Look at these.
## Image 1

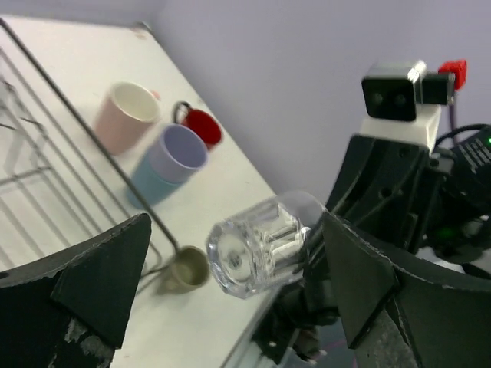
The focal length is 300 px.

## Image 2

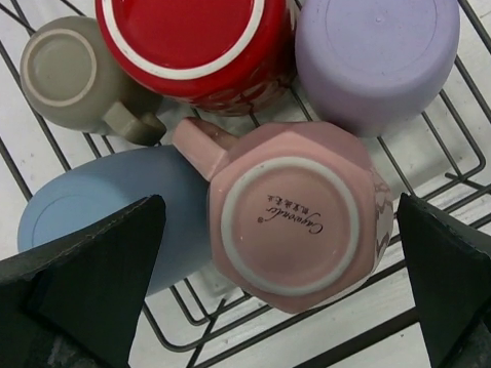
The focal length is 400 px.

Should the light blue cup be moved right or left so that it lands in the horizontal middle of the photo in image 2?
right
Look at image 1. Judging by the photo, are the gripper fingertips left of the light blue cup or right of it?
right
